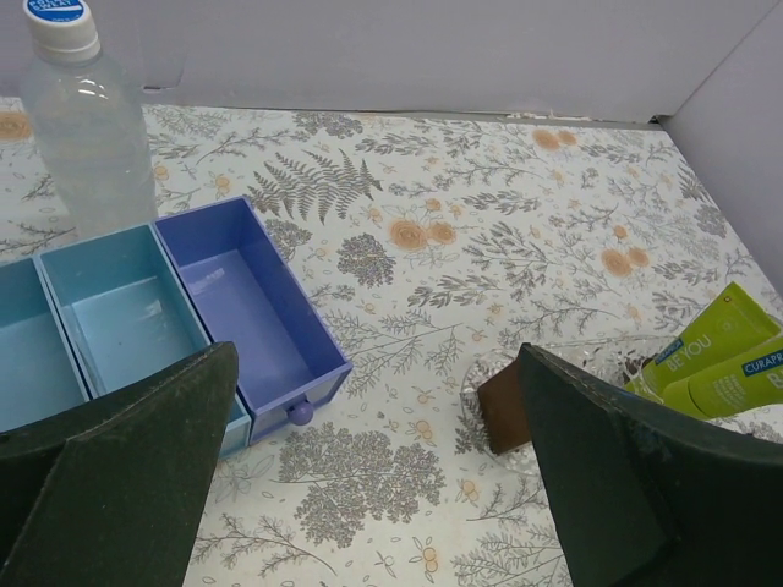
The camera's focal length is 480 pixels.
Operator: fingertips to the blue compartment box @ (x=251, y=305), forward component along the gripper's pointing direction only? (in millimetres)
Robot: 175mm
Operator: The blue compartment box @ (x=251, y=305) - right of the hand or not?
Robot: nope
